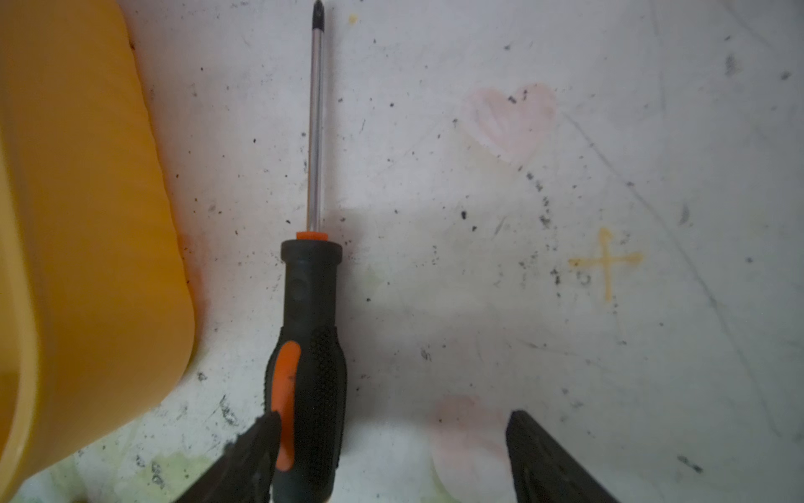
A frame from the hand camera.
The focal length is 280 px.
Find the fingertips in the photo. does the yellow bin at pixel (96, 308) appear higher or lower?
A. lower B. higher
B. higher
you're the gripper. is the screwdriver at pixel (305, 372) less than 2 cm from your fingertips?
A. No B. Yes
A. No
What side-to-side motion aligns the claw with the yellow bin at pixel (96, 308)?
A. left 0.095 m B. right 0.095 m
A. left 0.095 m
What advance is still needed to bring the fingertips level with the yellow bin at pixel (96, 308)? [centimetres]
1.4 cm
